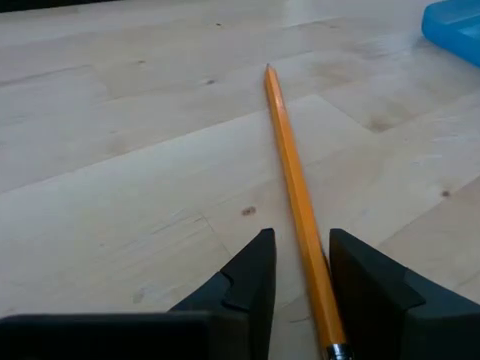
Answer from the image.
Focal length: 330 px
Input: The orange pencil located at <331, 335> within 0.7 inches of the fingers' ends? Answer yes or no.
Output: No.
